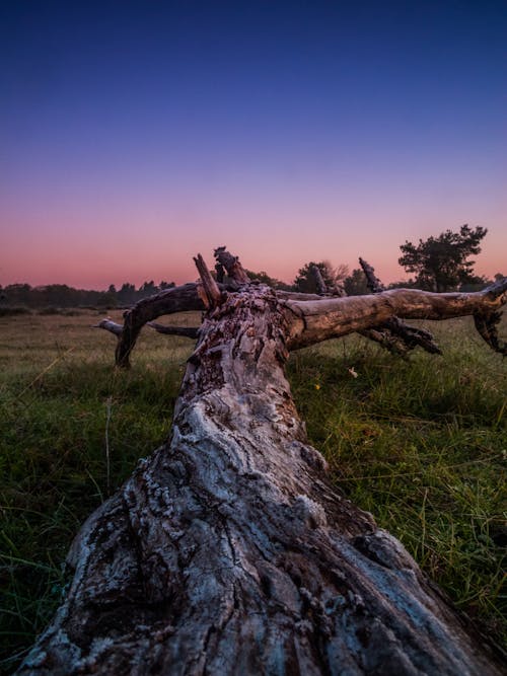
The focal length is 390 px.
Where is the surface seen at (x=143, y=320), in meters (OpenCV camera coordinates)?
(-1.50, -0.24, 5.27)

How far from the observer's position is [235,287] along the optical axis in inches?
166

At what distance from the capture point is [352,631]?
86 centimetres

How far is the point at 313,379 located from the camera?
12.6 feet

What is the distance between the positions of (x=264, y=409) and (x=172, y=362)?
12.2 ft

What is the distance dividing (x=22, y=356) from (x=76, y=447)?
8.05 m

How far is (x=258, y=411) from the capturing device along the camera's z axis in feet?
6.63

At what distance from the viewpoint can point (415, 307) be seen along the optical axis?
4375mm

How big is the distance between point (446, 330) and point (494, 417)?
4.88m

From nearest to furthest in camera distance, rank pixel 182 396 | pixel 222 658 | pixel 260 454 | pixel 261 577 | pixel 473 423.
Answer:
pixel 222 658 → pixel 261 577 → pixel 260 454 → pixel 182 396 → pixel 473 423

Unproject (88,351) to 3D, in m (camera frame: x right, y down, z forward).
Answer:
(-3.78, 0.30, 8.85)

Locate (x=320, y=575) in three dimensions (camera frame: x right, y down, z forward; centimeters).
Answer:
(18, 62, 101)

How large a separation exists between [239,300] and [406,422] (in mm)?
1728

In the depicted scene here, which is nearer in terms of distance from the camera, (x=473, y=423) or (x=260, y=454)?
(x=260, y=454)

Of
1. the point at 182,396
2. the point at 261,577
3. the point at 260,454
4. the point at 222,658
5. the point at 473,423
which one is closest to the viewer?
the point at 222,658

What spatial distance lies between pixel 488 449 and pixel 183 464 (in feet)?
7.47

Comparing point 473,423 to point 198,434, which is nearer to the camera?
point 198,434

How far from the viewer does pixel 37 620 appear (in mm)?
1302

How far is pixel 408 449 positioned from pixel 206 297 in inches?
76.3

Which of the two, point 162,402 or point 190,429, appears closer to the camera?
point 190,429

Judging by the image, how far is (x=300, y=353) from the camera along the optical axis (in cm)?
483

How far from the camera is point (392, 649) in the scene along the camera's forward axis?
0.77 meters

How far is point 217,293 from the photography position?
10.6ft
